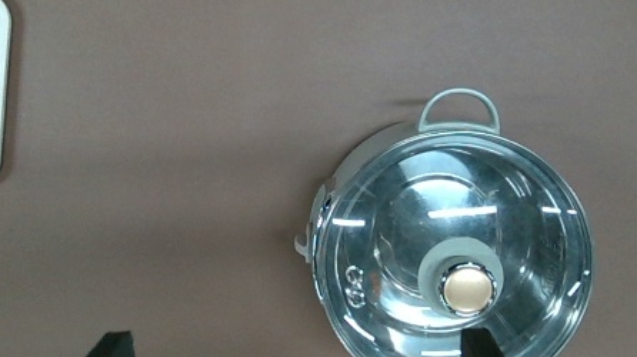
L/R offset from the fingertips to the lid knob - Right: 4.5 inches
fingertip approach distance the lid knob - 9.9 inches
